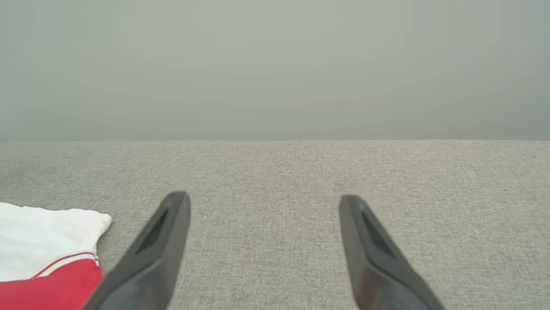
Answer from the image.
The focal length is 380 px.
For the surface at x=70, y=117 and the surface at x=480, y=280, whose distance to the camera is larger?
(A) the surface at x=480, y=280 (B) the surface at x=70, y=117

(B)

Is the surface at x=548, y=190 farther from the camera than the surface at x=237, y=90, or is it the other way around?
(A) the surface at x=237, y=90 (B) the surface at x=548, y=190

(A)

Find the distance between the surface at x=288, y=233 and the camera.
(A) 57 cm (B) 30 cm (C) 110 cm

(B)

